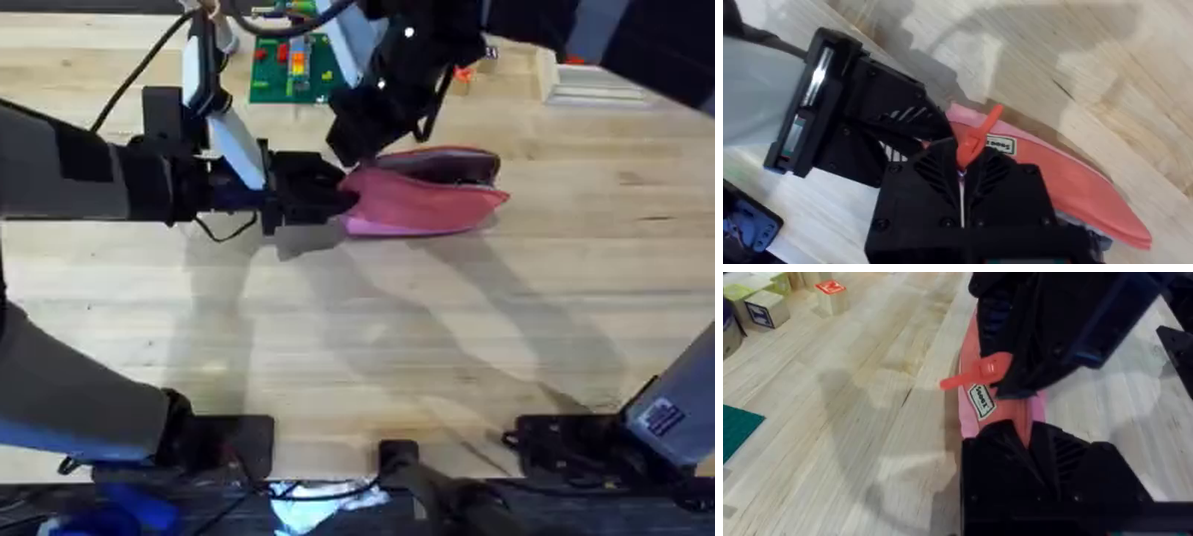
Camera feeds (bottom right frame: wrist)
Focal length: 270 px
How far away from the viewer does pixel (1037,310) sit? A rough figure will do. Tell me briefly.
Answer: 5in or so.
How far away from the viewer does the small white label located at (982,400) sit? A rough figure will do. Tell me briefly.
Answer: 8in or so.
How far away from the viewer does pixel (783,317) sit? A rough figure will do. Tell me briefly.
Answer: 13in or so.
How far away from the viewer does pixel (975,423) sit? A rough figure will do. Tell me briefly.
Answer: 8in or so.
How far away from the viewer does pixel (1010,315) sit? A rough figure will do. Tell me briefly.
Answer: 6in or so.
